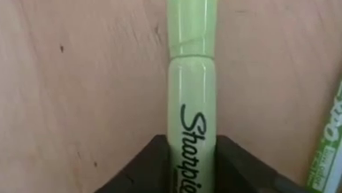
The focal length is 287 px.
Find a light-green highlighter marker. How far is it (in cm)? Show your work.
Position in the image: (191, 62)
Opposite edges: (167, 120), (216, 120)
Size in the image = 216 − 167 = 49 px
Physical size ≈ 1.6 cm
Distance from the camera = focal length × physical size / size in the image = 287 × 1.6 / 49 = 9.4 cm
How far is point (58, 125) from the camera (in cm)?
9.8
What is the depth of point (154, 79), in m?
0.10
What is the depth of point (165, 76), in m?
0.10
